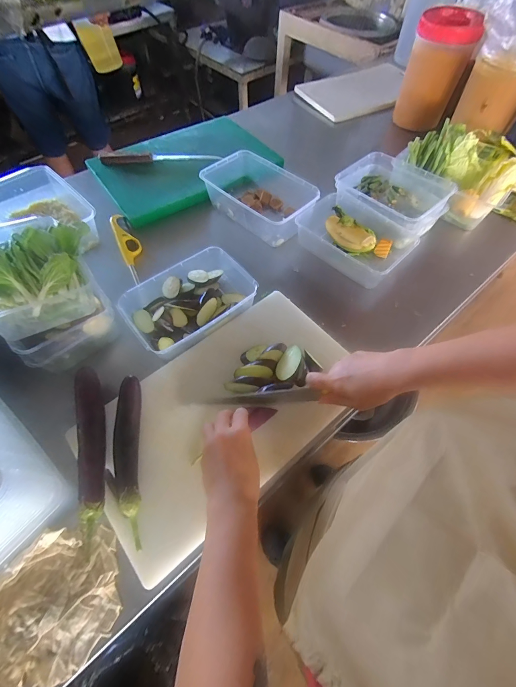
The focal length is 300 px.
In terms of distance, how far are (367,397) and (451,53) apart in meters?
1.034

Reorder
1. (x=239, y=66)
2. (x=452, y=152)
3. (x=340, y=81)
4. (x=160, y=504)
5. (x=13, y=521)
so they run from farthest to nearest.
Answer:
1. (x=239, y=66)
2. (x=340, y=81)
3. (x=452, y=152)
4. (x=160, y=504)
5. (x=13, y=521)

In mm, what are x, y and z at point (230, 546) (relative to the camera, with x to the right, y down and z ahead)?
(-26, 191, 286)

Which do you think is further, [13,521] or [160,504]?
[160,504]

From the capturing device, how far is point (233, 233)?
0.726 m

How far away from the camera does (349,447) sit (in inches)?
46.36

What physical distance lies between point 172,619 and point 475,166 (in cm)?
123.5

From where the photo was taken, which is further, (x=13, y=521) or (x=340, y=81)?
(x=340, y=81)

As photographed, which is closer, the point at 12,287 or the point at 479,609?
the point at 479,609

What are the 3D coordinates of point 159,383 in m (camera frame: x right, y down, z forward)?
(-0.159, 0.065, 0.493)

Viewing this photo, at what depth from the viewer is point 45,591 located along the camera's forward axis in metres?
0.368

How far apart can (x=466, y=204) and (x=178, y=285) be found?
0.668 metres

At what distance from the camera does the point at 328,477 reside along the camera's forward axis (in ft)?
3.862

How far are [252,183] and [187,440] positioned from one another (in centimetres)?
66.2

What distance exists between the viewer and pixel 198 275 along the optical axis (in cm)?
58.7

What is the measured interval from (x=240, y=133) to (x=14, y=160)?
1.775 m

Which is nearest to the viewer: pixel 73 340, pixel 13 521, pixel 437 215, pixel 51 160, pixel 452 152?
pixel 13 521

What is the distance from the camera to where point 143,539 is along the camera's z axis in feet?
1.273

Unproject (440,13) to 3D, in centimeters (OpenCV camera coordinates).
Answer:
(49.8, -90.0, 82.8)

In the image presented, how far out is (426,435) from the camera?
0.728 ft

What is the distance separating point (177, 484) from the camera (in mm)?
430

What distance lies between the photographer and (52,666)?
33.9 cm

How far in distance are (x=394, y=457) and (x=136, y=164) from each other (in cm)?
90.9
